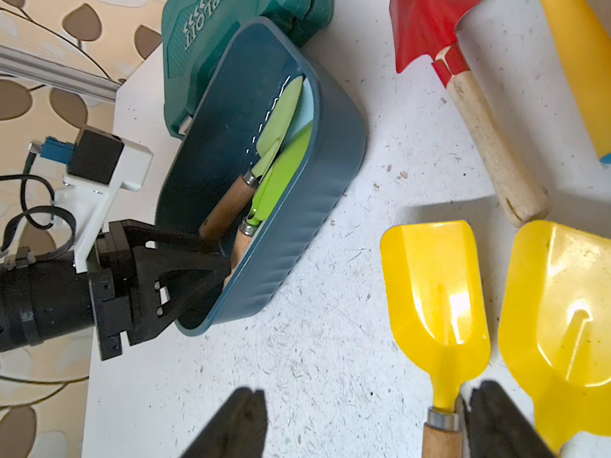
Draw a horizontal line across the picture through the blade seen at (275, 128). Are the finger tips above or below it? Below.
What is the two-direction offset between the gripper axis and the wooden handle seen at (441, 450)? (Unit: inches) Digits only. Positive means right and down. (1.8, 5.0)
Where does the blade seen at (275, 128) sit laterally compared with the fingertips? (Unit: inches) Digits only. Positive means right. -3.0
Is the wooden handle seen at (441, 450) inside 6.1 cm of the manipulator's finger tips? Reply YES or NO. NO.
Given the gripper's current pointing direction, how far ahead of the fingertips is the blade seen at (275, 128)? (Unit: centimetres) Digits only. 26.2
